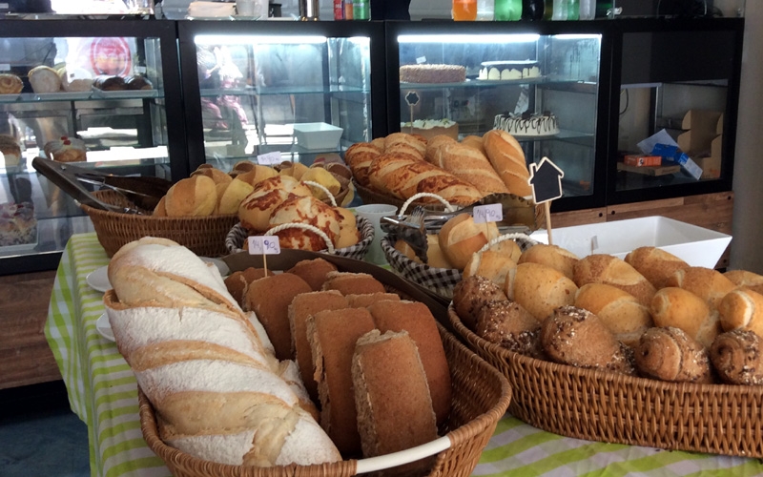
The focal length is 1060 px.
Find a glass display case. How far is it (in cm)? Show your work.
Location: (509, 91)
Endpoints: (389, 49), (605, 123)
Span in the image = √((605 − 389)² + (123 − 49)²) = 228 px
Real span ≈ 85.1 cm
Distance from the camera = focal length × real span / span in the image = 1060 × 85.1 / 228 = 395.6 cm
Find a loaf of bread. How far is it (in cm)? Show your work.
Location: (205, 362)
Endpoints: (117, 251), (287, 463)
Span in the image = √((287 − 117)² + (463 − 251)²) = 272 px
Real span ≈ 35.4 cm
Distance from the camera = focal length × real span / span in the image = 1060 × 35.4 / 272 = 138.0 cm
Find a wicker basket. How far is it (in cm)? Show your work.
Location: (157, 226)
Endpoints: (79, 205), (224, 236)
Span in the image = √((224 − 79)² + (236 − 205)²) = 148 px
Real span ≈ 30.5 cm
Distance from the camera = focal length × real span / span in the image = 1060 × 30.5 / 148 = 218.4 cm
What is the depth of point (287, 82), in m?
3.66
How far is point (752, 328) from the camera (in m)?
1.46
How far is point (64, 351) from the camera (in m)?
2.33
